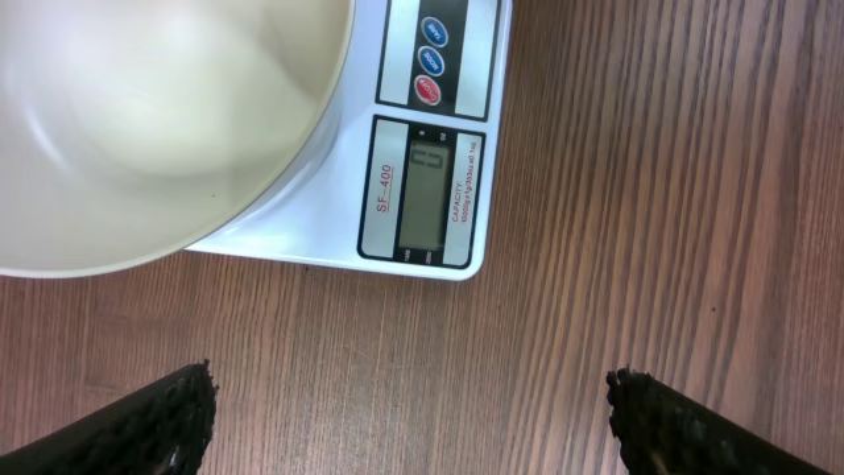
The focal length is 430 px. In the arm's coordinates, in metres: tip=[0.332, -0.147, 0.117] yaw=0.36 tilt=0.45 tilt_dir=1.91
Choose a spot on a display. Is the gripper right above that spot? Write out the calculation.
Display: at (429, 164)
Going straight down, the gripper lands at: (418, 303)
Offset right in the image ≈ 0.005 m
Offset up in the image ≈ 0.070 m
Image right, in the arm's axes = (cos(yaw), sin(yaw)) = (cos(0.36), sin(0.36)) = (0.936, 0.352)
Image up, in the arm's axes = (-sin(yaw), cos(yaw)) = (-0.352, 0.936)
Move = offset right × image right + offset up × image up = 0.005 × (0.936, 0.352) + 0.070 × (-0.352, 0.936) = (-0.020, 0.067) m
New position = tip + move = (0.332, -0.147) + (-0.020, 0.067) = (0.312, -0.080) m
Distance to move = √((-0.020)² + 0.067²) = 0.070 m
Lined up (within 0.02 m)? 0.070 ≥ 0.02, so no
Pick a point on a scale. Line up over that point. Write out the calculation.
Scale: at (373, 206)
Going straight down, the gripper lands at: (418, 303)
Offset right in the image ≈ -0.021 m
Offset up in the image ≈ 0.049 m
Image right, in the arm's axes = (cos(yaw), sin(yaw)) = (cos(0.36), sin(0.36)) = (0.936, 0.352)
Image up, in the arm's axes = (-sin(yaw), cos(yaw)) = (-0.352, 0.936)
Move = offset right × image right + offset up × image up = -0.021 × (0.936, 0.352) + 0.049 × (-0.352, 0.936) = (-0.037, 0.038) m
New position = tip + move = (0.332, -0.147) + (-0.037, 0.038) = (0.295, -0.109) m
Distance to move = √((-0.037)² + 0.038²) = 0.053 m
Lined up already (within 0.02 m)? 0.053 ≥ 0.02, so no
